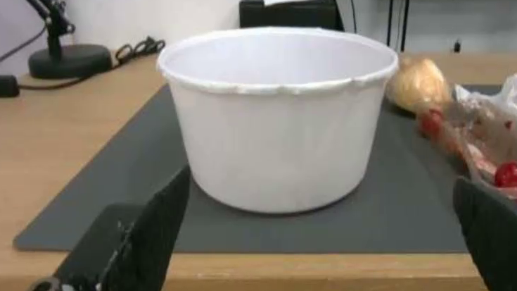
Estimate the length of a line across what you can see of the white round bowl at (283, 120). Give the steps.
Actual size ≈ 17.6 cm
Edge pixels: (179, 120), (376, 120)
Apparent size = 376 - 179 = 197 px
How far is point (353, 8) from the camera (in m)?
2.838
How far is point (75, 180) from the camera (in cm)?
35.4
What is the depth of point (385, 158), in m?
0.401
